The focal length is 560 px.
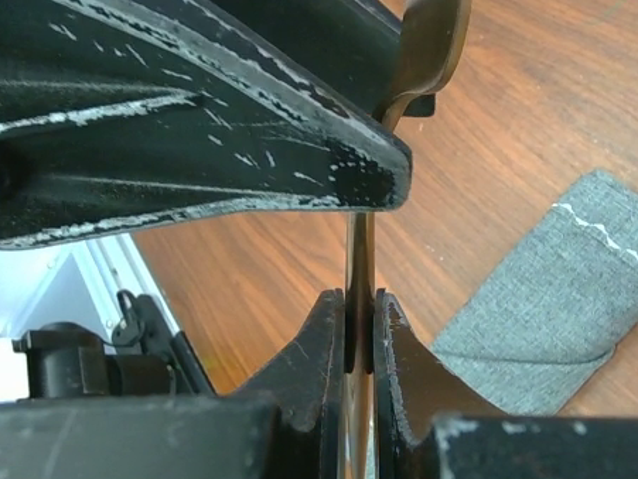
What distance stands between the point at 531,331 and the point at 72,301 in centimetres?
56.2

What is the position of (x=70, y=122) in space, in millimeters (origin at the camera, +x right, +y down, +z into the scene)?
(-38, -18, 87)

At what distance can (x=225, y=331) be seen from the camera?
52.0 centimetres

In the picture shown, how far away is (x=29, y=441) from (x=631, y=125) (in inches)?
14.46

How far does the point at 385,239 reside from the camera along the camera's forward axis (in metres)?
0.425

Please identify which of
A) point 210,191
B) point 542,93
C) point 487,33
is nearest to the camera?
point 210,191

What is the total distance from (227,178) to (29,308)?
76.0 centimetres

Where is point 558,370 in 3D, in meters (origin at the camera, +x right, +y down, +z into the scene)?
(0.134, 0.074, 0.302)

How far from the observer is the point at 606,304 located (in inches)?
11.30

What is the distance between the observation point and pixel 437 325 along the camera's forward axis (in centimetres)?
38.5

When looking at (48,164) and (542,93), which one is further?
(542,93)

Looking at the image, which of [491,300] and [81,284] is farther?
[81,284]

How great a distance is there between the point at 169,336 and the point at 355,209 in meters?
0.499

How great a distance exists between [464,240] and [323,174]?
1.019ft

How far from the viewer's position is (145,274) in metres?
0.611

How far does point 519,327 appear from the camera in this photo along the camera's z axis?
31.8 centimetres

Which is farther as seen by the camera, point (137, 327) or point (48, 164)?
point (137, 327)

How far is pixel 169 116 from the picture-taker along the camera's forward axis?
0.087 metres

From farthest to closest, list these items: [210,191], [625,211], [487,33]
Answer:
[487,33]
[625,211]
[210,191]

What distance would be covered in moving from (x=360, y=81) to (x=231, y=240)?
441mm

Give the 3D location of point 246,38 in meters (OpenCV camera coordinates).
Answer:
(-0.010, -0.028, 0.077)

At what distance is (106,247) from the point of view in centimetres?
66.5

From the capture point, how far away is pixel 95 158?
0.097 m
